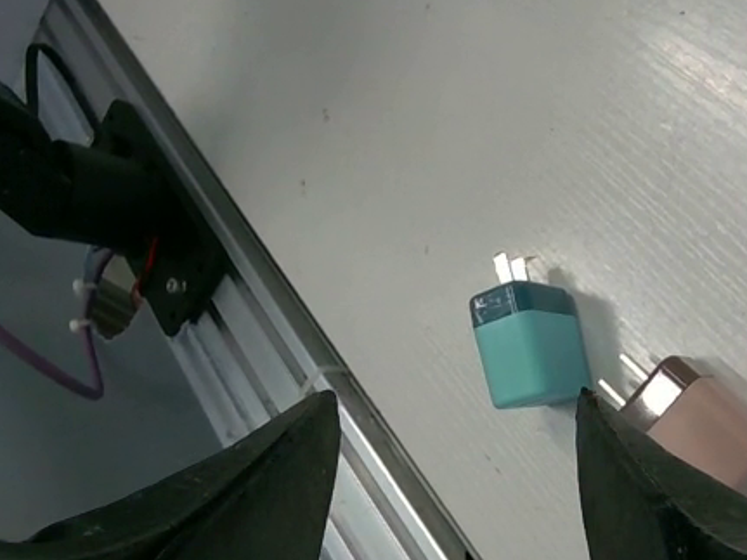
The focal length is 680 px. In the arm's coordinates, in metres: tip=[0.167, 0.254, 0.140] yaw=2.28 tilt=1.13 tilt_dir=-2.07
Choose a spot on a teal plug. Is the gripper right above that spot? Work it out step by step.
Teal plug: at (529, 345)
Where the gripper would land: (646, 410)
Error right in the image ~ -0.038 m
Error up in the image ~ 0.023 m
Image right, in the arm's axes = (cos(yaw), sin(yaw)) = (cos(2.28), sin(2.28)) = (-0.651, 0.759)
Image up, in the arm's axes = (-sin(yaw), cos(yaw)) = (-0.759, -0.651)
Move = error right * image right + error up * image up = -0.038 * (-0.651, 0.759) + 0.023 * (-0.759, -0.651) = (0.007, -0.044) m
Target = tip + move = (0.167, 0.254) + (0.007, -0.044) = (0.174, 0.210) m
Distance to move = sqrt(0.007**2 + (-0.044)**2) = 0.045 m
Lined up (within 0.02 m)? 0.045 >= 0.02, so no
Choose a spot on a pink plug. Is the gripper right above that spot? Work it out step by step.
Pink plug: at (708, 427)
Where the gripper would land: (646, 410)
Error right in the image ~ 0.021 m
Error up in the image ~ -0.005 m
Image right, in the arm's axes = (cos(yaw), sin(yaw)) = (cos(2.28), sin(2.28)) = (-0.651, 0.759)
Image up, in the arm's axes = (-sin(yaw), cos(yaw)) = (-0.759, -0.651)
Move = error right * image right + error up * image up = 0.021 * (-0.651, 0.759) + (-0.005) * (-0.759, -0.651) = (-0.010, 0.019) m
Target = tip + move = (0.167, 0.254) + (-0.010, 0.019) = (0.157, 0.273) m
Distance to move = sqrt((-0.010)**2 + 0.019**2) = 0.021 m
Lined up (within 0.02 m)? 0.021 >= 0.02, so no
